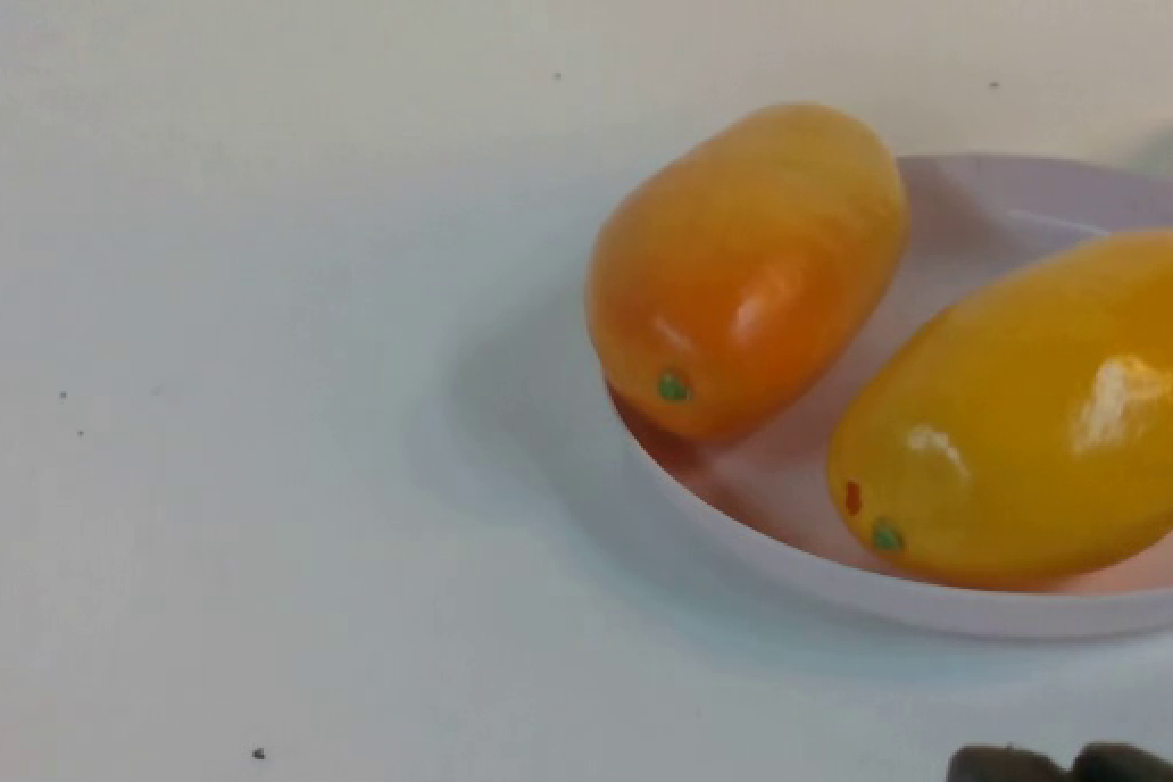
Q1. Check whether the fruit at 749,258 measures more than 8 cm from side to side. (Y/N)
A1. N.

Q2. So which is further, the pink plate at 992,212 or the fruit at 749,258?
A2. The pink plate is the farther one.

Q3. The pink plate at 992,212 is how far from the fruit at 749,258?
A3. Estimated: 13.3 cm.

